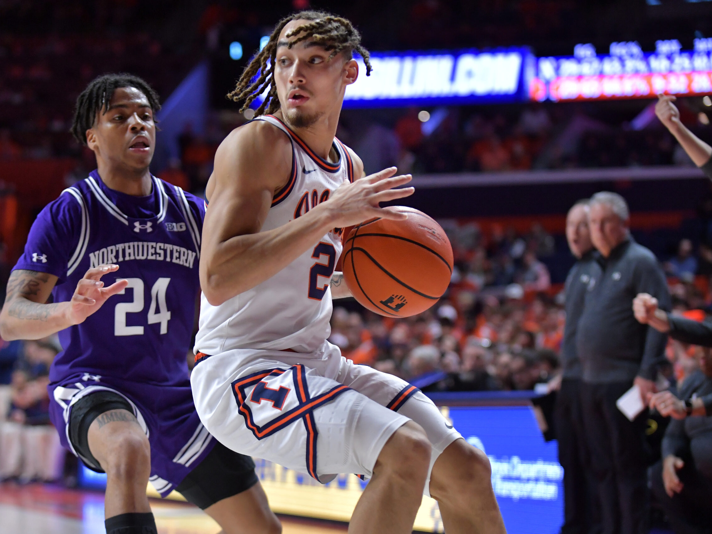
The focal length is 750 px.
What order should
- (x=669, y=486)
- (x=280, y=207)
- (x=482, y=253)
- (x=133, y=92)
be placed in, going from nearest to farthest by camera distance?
(x=280, y=207), (x=133, y=92), (x=669, y=486), (x=482, y=253)

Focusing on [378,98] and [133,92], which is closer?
[133,92]

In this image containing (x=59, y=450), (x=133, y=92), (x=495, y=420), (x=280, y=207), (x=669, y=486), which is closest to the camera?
(x=280, y=207)

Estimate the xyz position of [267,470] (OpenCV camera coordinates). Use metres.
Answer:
(-0.77, 1.75, 6.48)

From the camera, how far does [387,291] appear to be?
269 centimetres

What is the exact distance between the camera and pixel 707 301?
8790 millimetres

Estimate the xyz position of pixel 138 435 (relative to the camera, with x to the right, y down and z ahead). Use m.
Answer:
(-0.77, 0.59, 2.65)

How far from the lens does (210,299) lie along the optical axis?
2295mm

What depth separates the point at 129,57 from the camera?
738 inches

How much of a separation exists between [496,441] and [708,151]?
2607mm

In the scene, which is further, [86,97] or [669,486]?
[669,486]

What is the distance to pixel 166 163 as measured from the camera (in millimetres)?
16845

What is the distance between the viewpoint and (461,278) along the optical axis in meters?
13.1

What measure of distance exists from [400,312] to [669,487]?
266 cm

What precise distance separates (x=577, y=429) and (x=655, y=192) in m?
12.2

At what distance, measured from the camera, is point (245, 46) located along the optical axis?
17493mm

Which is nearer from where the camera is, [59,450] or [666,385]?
[666,385]

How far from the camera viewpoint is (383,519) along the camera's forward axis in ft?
6.94

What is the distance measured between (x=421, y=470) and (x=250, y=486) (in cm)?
120

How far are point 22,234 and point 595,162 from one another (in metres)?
12.1

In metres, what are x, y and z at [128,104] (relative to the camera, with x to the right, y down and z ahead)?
(-1.00, -0.71, 3.30)

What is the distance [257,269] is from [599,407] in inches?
128

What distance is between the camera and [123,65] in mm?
18421
